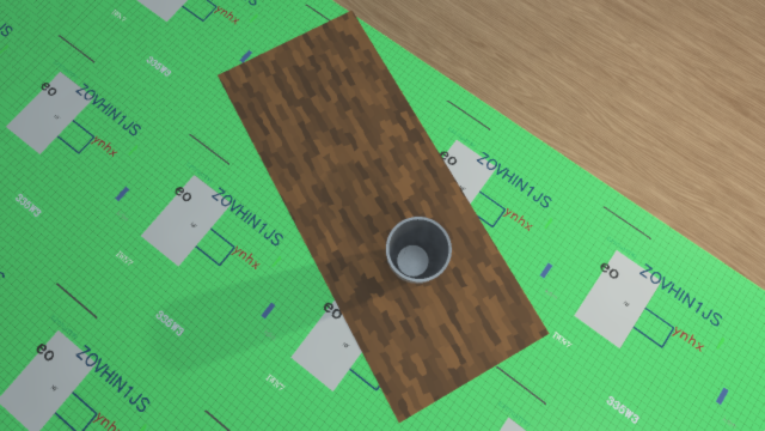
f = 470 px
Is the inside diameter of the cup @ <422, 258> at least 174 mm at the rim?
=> no
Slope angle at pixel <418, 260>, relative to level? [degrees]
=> approximately 0 deg
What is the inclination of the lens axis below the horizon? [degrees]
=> approximately 77 deg
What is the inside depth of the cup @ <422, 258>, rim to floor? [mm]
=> approximately 128 mm
